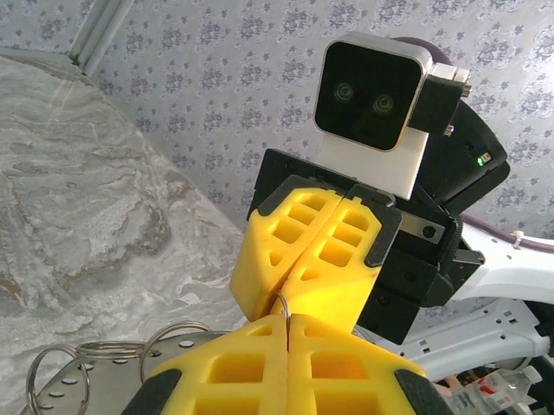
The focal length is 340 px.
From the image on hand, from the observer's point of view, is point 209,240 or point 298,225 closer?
point 298,225

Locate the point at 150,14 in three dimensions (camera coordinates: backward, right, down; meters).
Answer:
(-0.691, -0.269, -0.399)

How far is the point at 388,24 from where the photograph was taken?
1.964 ft

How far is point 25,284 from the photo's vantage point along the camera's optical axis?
353 mm

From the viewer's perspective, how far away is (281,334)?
0.255ft

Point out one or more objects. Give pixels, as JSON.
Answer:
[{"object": "perforated plate", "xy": [109, 388]}, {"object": "keyring", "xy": [279, 301]}]

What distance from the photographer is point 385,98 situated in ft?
0.480

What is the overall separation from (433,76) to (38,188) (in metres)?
0.484

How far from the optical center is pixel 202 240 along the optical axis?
605 mm

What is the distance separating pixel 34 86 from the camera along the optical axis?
0.557 metres

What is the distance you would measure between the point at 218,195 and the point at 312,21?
41.0 centimetres

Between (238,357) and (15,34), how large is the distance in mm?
775

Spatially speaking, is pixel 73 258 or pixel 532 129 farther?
pixel 532 129

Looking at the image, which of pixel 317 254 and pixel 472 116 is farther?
pixel 472 116

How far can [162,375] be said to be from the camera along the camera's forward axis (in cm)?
6.2

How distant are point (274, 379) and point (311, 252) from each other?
5.8 centimetres

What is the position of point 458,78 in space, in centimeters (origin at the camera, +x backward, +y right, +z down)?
(-13.9, 7.3, -5.4)

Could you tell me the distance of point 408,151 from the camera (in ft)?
0.520
